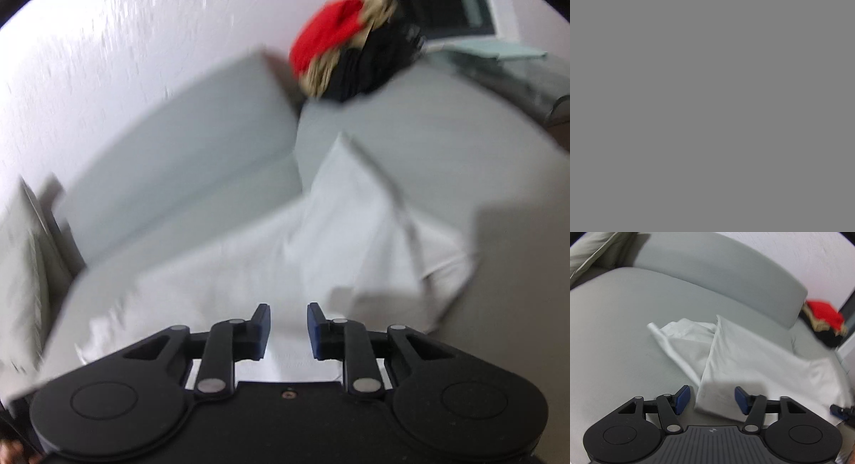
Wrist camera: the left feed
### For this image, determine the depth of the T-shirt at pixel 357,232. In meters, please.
0.212 m.

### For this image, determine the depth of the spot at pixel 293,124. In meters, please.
0.481 m.

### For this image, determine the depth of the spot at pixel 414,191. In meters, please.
0.192 m.

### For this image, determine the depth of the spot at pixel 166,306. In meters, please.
0.320 m.

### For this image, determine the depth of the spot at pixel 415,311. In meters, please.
0.148 m.

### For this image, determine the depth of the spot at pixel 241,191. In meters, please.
0.454 m.

